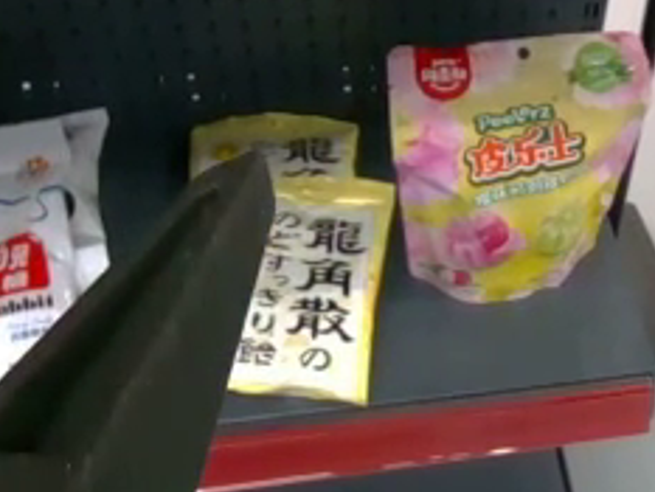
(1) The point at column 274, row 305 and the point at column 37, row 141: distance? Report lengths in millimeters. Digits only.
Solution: 220
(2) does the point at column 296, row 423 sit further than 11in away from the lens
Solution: Yep
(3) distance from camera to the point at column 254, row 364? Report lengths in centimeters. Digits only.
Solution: 64.6
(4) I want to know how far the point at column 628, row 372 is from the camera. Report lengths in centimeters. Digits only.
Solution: 64.1
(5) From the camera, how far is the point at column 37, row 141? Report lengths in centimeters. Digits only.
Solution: 74.3
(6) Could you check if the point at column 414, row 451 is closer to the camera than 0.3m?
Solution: Nope
